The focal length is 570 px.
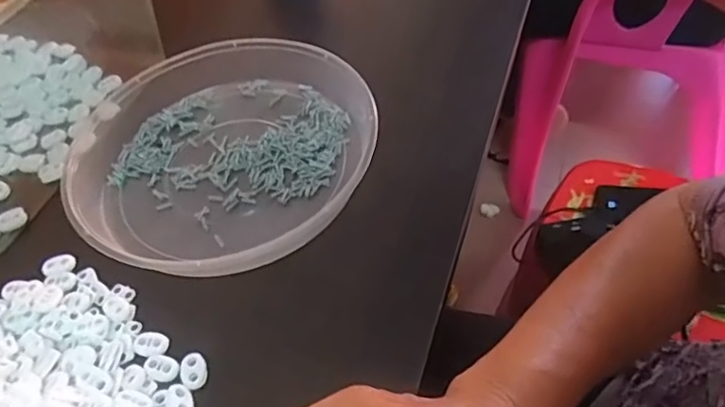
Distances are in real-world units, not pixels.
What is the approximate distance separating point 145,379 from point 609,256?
285mm

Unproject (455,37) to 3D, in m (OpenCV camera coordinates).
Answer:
(0.142, -0.252, 0.866)

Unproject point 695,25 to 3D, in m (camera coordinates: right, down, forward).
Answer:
(0.562, -0.301, 0.963)

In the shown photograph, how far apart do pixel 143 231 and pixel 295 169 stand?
0.407 ft

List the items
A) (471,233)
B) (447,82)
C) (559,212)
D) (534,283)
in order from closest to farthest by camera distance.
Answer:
(534,283), (559,212), (447,82), (471,233)

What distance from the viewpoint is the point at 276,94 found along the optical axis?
20.08 inches

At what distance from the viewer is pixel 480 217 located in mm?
1313

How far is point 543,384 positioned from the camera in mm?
274

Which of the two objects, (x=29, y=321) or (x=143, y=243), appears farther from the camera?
(x=143, y=243)

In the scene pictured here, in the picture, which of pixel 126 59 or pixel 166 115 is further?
pixel 126 59

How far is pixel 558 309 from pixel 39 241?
373 millimetres

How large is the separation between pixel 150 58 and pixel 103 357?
1.075 feet

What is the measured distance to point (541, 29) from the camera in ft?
3.492

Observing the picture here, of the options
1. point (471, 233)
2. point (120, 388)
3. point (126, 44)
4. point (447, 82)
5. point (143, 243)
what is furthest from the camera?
point (471, 233)

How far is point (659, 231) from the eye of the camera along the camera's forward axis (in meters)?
0.329

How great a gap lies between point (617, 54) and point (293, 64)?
766 millimetres

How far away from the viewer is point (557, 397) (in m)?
0.272

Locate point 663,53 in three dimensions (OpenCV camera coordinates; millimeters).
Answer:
(539, -269, 1022)

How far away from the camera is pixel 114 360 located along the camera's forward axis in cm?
35.3

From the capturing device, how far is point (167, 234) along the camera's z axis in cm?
42.7

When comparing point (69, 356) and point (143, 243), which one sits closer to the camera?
point (69, 356)

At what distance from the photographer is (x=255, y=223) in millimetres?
420

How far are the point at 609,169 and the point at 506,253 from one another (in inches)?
19.03
